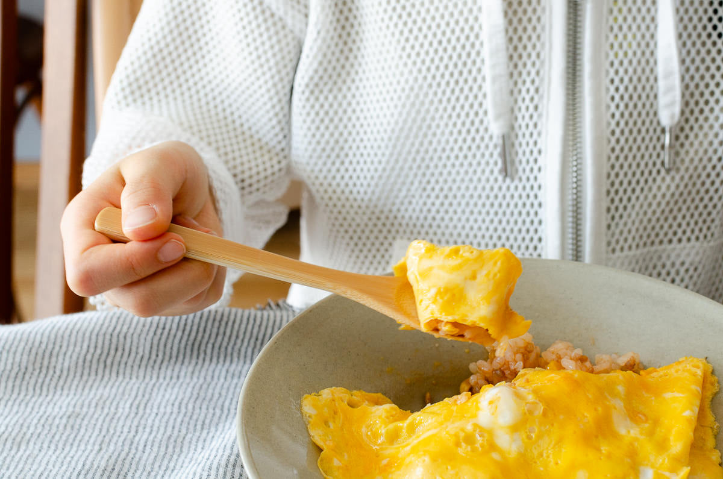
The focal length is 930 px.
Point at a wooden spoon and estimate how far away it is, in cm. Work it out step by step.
Position in the image: (297, 271)
Edge pixels: (97, 216), (488, 335)
Size in pixels = sqrt((488 - 97)^2 + (335 - 216)^2) = 409 px
Real size ≈ 17.5 cm
Depth = focal length * real size / size in pixels = 930 * 17.5 / 409 = 39.8 cm
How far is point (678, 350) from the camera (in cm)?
40.0
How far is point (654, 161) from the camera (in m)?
0.530
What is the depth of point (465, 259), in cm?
37.9
